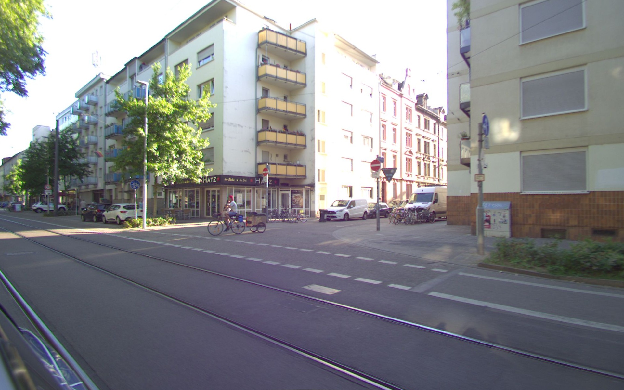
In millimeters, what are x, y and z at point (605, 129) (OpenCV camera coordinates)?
(9795, -2043, 10640)

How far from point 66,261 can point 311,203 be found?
854 inches

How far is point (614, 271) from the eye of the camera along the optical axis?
6.27 metres

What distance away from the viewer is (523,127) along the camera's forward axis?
12151 millimetres

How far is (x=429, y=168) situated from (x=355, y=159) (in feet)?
67.1

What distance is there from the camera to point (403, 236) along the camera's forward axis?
43.5ft

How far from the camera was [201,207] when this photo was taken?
27.1 metres

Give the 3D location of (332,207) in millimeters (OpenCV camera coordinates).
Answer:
(1965, 998, 24864)

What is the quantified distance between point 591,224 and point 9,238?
2285cm

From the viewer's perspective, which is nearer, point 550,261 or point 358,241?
point 550,261

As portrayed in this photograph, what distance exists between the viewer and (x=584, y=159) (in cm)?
1105

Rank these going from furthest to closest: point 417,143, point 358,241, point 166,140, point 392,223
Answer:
point 417,143
point 166,140
point 392,223
point 358,241

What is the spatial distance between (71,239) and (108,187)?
33.5 meters

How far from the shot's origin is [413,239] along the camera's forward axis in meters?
12.1

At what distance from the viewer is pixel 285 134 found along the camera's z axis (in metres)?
28.3

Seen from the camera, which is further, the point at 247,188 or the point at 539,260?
the point at 247,188

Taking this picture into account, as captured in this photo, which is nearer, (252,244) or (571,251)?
(571,251)

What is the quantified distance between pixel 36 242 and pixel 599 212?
791 inches

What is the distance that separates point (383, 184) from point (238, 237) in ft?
93.4

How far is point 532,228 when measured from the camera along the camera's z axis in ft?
39.1

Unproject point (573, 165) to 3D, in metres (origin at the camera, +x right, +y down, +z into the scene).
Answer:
(9.23, -0.96, 11.22)

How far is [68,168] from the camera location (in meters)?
37.1

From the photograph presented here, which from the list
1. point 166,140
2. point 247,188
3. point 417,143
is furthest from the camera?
point 417,143
